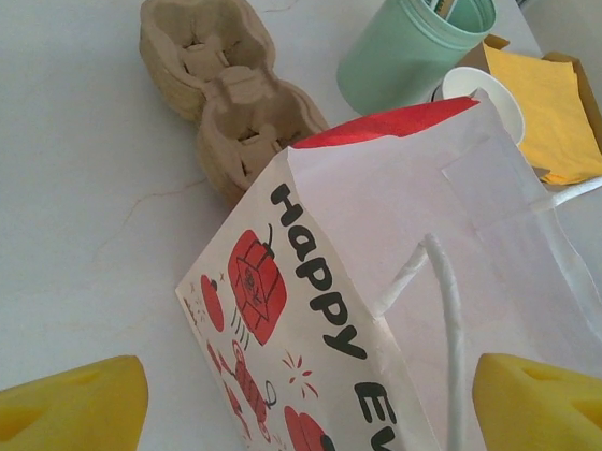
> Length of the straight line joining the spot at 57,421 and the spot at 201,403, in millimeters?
306
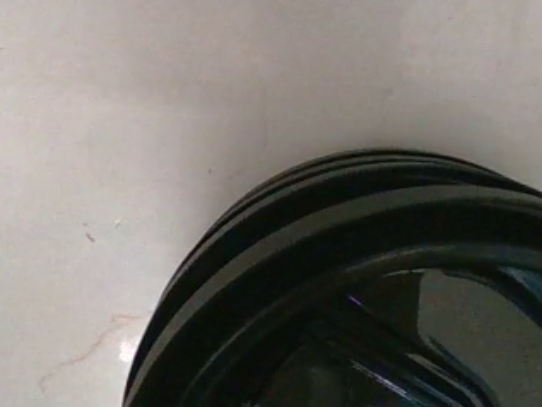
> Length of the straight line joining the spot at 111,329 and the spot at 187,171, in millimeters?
44
